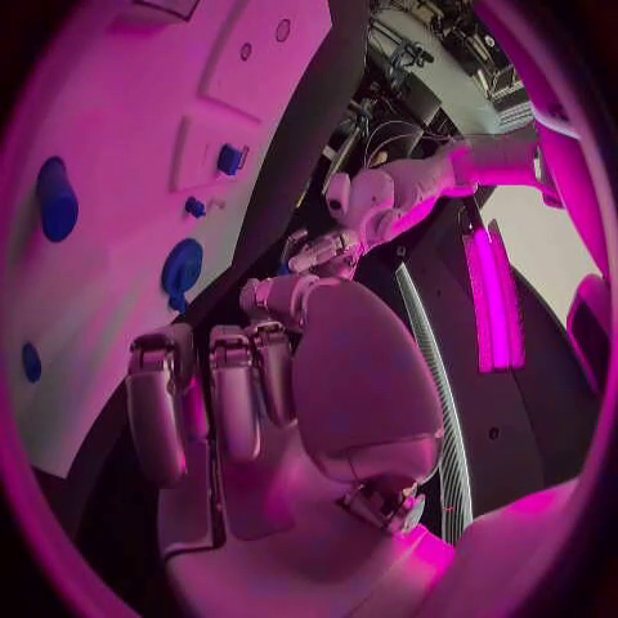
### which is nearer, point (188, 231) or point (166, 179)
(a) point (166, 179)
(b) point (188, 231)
a

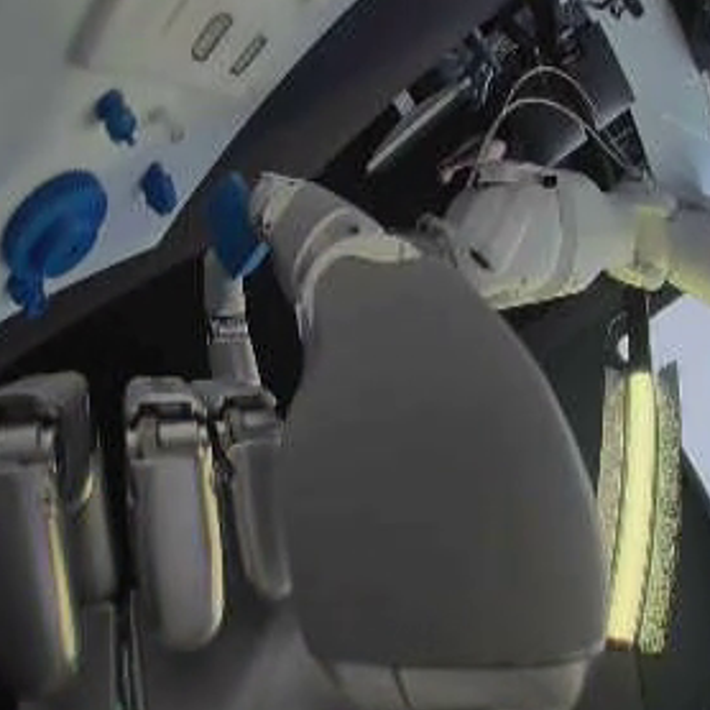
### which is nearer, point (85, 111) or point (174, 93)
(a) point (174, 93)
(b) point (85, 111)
b

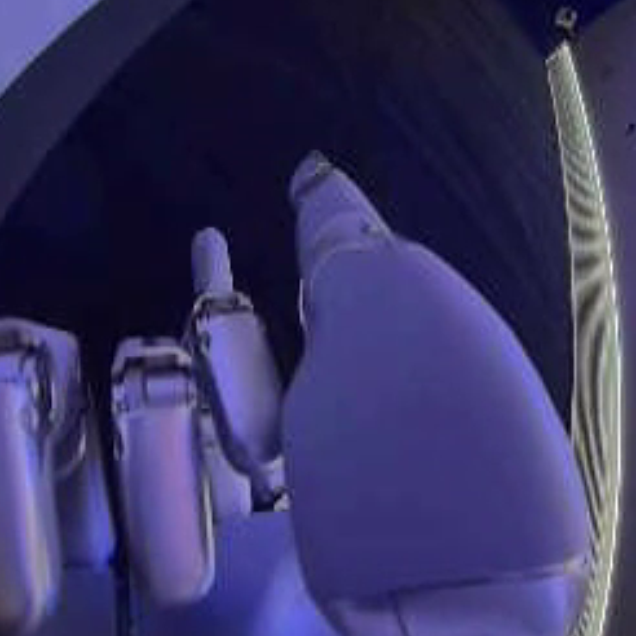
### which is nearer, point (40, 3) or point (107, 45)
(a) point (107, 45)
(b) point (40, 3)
b

